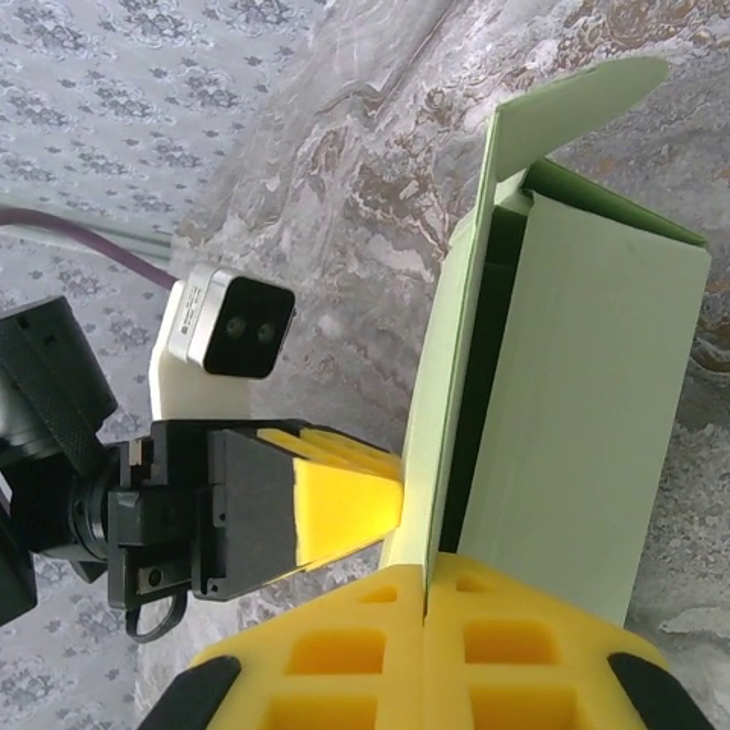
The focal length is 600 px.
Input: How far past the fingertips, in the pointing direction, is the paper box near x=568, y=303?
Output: 3.3 cm
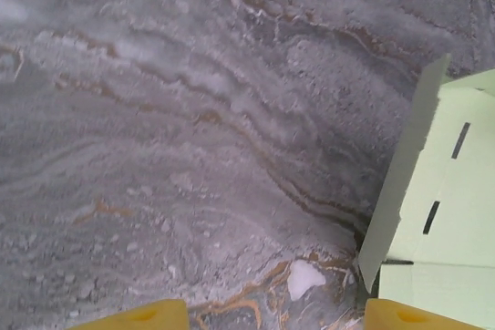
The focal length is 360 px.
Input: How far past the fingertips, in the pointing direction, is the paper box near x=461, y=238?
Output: 10.8 cm
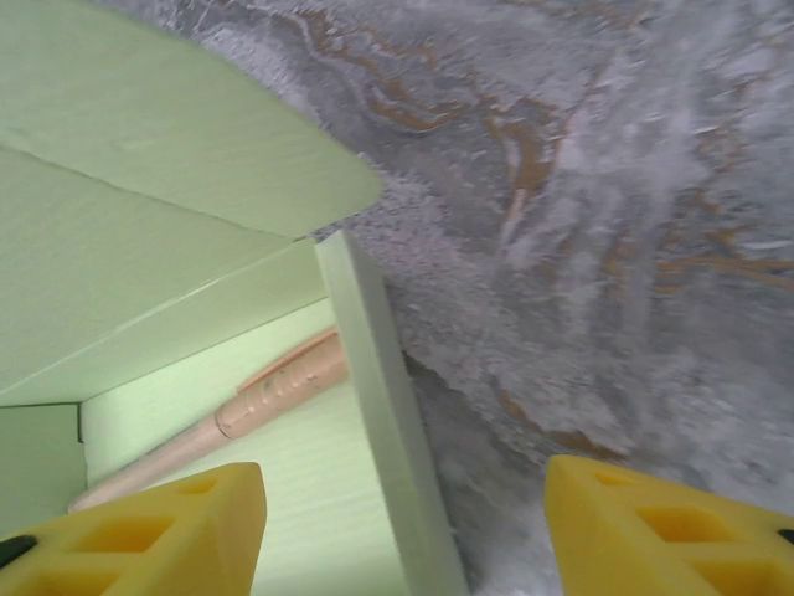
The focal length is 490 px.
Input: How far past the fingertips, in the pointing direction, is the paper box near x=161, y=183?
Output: 0.6 cm
